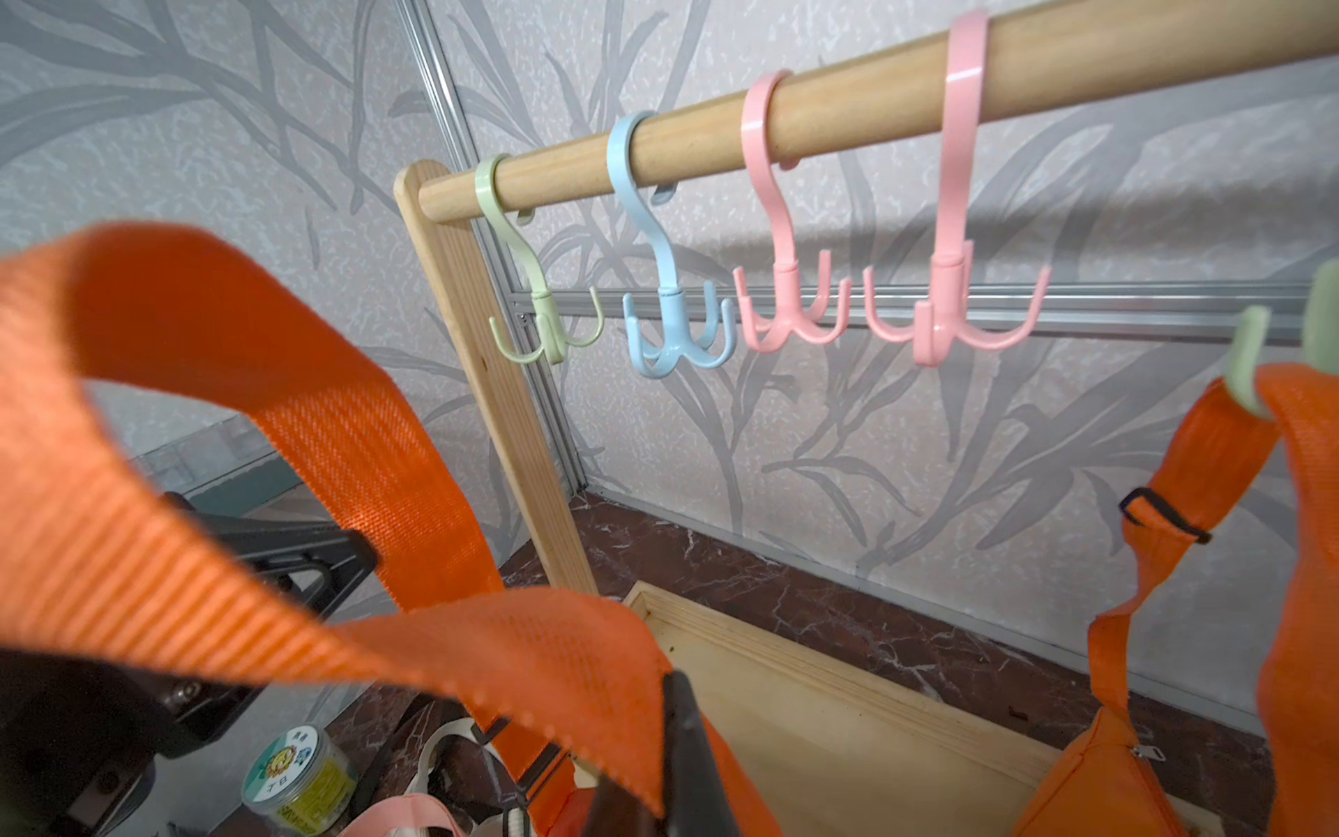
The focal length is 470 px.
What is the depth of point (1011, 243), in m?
0.410
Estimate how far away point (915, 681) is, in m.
0.540
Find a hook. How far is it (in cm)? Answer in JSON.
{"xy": [555, 338], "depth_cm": 33.9}
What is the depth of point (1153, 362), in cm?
39.2
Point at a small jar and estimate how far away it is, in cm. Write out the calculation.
Pixel: (300, 782)
Edges: (261, 755), (346, 805)
Size in pixels = sqrt((346 - 261)**2 + (805 - 755)**2) = 99 px
Actual size ~ 11.2 cm
Depth = focal length * actual size / size in pixels = 470 * 11.2 / 99 = 53.2 cm
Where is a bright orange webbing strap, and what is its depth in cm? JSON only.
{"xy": [1192, 492], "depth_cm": 20.9}
